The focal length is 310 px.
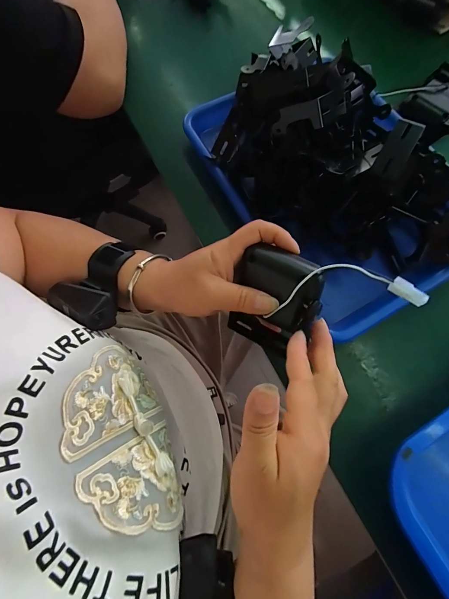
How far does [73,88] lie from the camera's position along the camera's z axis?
13.68 inches

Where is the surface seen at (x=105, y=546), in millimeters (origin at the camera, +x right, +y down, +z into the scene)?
(-68, 139, 206)

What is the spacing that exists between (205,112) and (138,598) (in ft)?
1.443

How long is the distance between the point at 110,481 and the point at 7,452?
66 mm

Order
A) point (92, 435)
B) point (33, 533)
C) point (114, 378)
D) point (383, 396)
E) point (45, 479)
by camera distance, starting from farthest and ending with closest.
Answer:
point (383, 396) > point (114, 378) > point (92, 435) > point (45, 479) > point (33, 533)

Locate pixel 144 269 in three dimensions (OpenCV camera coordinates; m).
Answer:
(-0.073, -0.031, 0.292)

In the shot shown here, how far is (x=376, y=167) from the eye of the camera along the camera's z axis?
0.908ft

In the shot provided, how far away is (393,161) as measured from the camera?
0.272m

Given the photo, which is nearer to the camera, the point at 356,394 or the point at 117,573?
the point at 117,573

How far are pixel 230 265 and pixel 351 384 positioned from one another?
0.168 meters

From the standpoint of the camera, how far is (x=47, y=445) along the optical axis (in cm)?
20.9

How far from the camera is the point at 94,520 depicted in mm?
205

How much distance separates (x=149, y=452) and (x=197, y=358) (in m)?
0.222

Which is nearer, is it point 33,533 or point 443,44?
point 33,533

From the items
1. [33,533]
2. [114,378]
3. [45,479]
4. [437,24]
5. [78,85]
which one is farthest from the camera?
[437,24]

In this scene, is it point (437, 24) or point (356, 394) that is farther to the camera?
point (437, 24)

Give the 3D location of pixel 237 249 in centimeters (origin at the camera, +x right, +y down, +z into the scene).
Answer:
(1.2, -4.6, 26.2)

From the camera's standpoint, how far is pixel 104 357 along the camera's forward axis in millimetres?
257

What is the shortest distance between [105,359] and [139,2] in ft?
2.051

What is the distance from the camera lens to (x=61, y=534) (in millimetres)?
192

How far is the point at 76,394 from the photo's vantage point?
0.746 feet

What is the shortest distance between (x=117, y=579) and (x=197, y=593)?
0.064 metres

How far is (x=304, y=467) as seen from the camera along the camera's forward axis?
201 millimetres
